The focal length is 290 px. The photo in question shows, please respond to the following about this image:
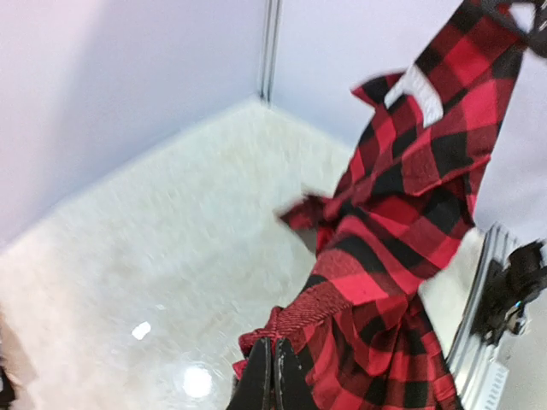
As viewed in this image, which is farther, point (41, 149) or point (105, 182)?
point (105, 182)

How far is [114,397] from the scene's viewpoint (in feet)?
0.95

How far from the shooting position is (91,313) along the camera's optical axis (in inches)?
14.20

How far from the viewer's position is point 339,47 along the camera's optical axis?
0.62 metres

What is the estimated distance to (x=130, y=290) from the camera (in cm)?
39.7

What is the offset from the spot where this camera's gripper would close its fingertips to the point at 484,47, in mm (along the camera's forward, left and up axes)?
(98, -194, 193)

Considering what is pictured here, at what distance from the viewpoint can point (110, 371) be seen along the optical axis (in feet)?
1.02

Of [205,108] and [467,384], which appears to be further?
[205,108]

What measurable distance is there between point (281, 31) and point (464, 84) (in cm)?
61.1

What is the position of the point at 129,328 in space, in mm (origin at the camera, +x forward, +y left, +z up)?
(359, 205, -184)

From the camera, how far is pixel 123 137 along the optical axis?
1.805ft

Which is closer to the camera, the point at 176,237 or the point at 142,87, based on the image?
the point at 176,237

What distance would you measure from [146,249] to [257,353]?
1.386 ft

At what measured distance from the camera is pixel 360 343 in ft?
1.11

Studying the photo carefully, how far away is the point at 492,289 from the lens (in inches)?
16.72

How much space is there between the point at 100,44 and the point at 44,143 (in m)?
0.20

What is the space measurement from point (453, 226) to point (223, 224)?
1.202 ft

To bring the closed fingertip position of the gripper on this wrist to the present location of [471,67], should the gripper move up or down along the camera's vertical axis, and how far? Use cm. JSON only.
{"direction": "up", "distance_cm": 17.7}

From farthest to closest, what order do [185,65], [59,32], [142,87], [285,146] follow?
1. [285,146]
2. [185,65]
3. [142,87]
4. [59,32]

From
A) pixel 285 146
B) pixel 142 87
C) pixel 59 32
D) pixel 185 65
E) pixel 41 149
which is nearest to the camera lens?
pixel 59 32

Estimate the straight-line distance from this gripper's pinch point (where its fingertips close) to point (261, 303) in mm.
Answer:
334

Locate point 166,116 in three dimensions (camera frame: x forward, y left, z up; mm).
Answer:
(615, 240, 192)

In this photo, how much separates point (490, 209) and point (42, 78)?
943 millimetres

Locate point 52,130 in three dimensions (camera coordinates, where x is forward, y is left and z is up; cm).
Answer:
(40.9, 39.3, 12.7)

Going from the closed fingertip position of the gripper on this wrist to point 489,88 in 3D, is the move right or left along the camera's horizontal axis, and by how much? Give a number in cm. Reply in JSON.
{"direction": "right", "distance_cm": 19.0}

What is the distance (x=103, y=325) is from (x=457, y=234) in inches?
18.42

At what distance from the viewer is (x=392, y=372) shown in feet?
1.02
